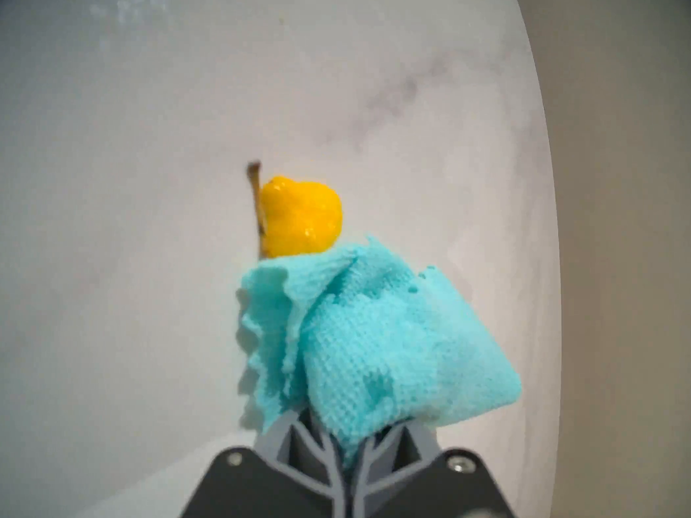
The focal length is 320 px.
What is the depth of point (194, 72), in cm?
7.9
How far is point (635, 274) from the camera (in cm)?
61.0
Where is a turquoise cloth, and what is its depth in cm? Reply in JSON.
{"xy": [373, 342], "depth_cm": 9.2}
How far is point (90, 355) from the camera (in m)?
0.063
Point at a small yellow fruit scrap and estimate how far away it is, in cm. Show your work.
Location: (300, 215)
Edges: (256, 212), (338, 198)
Size in the image = √((338 − 256)² + (212 − 198)²) = 83 px
Physical size ≈ 2.7 cm
Depth = focal length × physical size ÷ size in the image = 320 × 2.7 ÷ 83 = 10.4 cm
